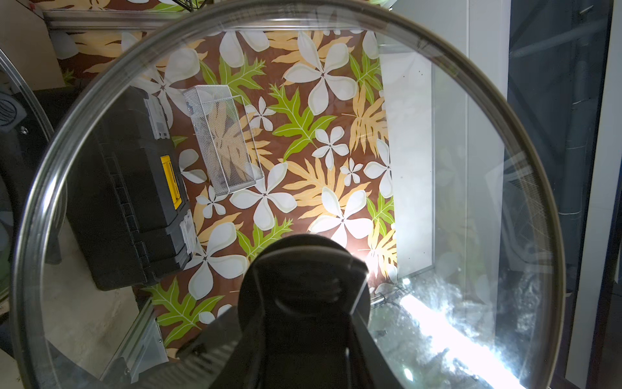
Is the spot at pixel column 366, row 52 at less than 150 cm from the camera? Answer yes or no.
yes
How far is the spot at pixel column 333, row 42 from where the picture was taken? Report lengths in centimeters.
77.3 cm
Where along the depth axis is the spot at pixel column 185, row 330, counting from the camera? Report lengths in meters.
0.725 m
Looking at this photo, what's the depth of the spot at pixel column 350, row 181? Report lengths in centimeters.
84.3 cm
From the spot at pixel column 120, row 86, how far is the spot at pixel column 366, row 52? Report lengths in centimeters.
88.7 cm
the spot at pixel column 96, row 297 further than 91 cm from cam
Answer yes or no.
no
